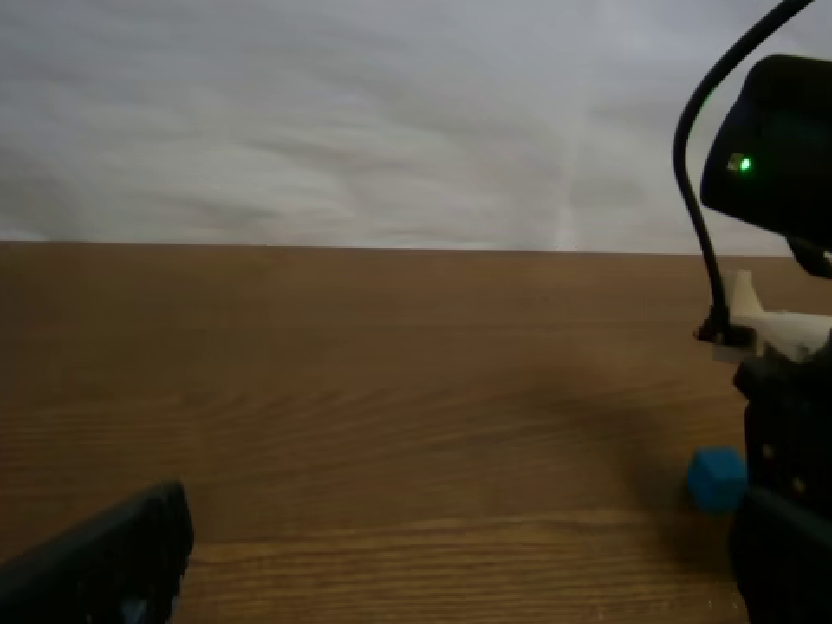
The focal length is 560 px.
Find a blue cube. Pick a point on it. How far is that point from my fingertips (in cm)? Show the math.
Where the fingertips would meet: pixel (455, 521), depth ≈ 9.6 cm
Blue cube: pixel (718, 468), depth ≈ 33.6 cm
Forward = object depth - fingertip depth = 33.6 - 9.6 = 24.0 cm
Right of the fingertips ≈ 15.9 cm
Down from the fingertips ≈ 5.8 cm
Total distance = sqrt(forward^2 + right^2 + down^2) = sqrt(24.0^2 + 15.9^2 + 5.8^2) = 29.4 cm
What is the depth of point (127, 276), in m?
0.53
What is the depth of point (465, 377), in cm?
43.7
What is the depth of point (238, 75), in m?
0.53
